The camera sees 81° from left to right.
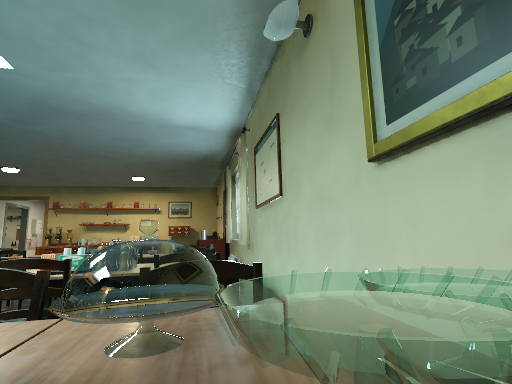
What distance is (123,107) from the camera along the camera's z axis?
3.290 metres

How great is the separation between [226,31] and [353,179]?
155.8 centimetres

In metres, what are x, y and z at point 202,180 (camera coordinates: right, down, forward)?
(-1.336, -0.287, 7.450)

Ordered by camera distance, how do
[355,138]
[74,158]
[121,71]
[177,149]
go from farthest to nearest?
[74,158], [177,149], [121,71], [355,138]

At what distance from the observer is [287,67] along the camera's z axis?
2069mm

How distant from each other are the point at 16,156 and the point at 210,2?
4.919 metres

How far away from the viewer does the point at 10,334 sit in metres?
0.659

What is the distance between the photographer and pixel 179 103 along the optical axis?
10.597 ft

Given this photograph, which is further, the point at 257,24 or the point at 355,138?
the point at 257,24

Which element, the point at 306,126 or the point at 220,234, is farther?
the point at 220,234

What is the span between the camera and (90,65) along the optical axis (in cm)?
249.5

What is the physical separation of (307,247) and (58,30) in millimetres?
2233

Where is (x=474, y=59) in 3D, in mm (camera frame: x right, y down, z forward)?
(485, -294, 663)

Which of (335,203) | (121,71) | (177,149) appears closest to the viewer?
(335,203)

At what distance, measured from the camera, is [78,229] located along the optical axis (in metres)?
7.622

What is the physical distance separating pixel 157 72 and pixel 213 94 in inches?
23.95

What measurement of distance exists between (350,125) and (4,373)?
122.2 centimetres

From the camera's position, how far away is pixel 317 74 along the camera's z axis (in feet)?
5.118

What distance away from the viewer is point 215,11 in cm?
194.0

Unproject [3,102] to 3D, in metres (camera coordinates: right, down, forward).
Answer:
(-2.625, -0.930, 3.102)

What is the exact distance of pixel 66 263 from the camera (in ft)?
5.315

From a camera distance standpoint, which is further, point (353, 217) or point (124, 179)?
point (124, 179)

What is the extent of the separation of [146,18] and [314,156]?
4.831ft
